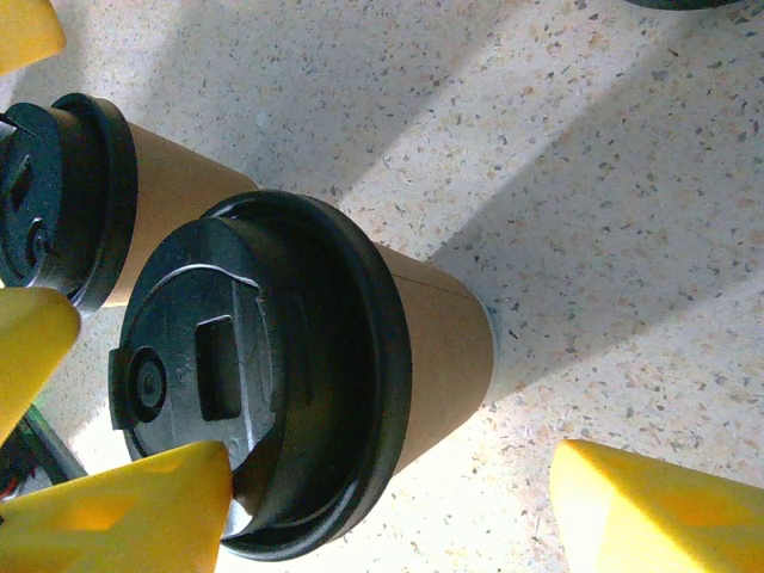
* **the black lid seen at [264, 345] offset from the jaw tips along pointing direction:** 0.005 m
* **vertical fingertip jog to the black lid seen at [264, 345] in wrist frame:** 0.025 m up
* **the black lid seen at [264, 345] lateral side relative to the gripper:** Left
